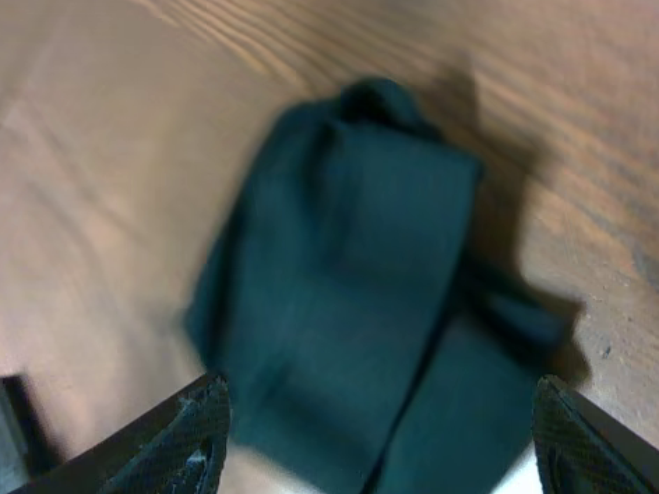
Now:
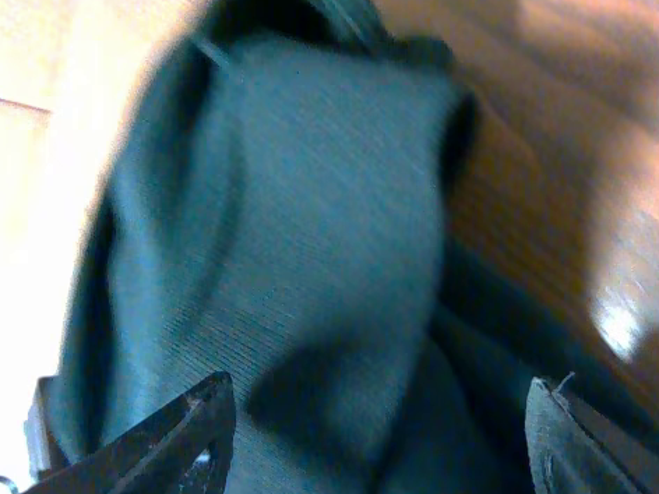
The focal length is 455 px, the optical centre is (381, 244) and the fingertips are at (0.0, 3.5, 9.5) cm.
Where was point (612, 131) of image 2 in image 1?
[523, 183]
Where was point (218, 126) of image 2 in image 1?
[337, 164]
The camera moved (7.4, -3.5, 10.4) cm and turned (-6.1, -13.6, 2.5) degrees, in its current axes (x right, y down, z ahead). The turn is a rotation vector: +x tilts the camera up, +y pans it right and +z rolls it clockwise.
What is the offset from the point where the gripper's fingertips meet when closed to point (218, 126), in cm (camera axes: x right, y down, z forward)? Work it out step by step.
Same point in image 1: (337, 164)
Lens distortion: small
Without the rotation = (337, 164) rotated by (6.1, 13.6, -2.5) degrees = (441, 112)
Disparity in x = 441 - 218 = 223 px
Pixels from centre = 441 - 381 = 60 px
Depth = (focal length * move right - pixels from centre * move ahead) / disparity = (455 * 7.4 - 60 * 10.4) / 223 = (3367 - 624) / 223 = 2743 / 223 = 12.3 cm
Right of the camera = (x - centre x) * depth / focal length = (218 - 381) * 12.3 / 455 = -4.4 cm
Down from the camera = (y - centre y) * depth / focal length = (126 - 244) * 12.3 / 455 = -3.2 cm
Offset = (right, down, depth) - fingertips = (-4.4, -3.2, 12.3) - (0.0, 3.5, 9.5) = (-4.4, -6.7, 2.8) cm
Is that point where the fingertips would close? no
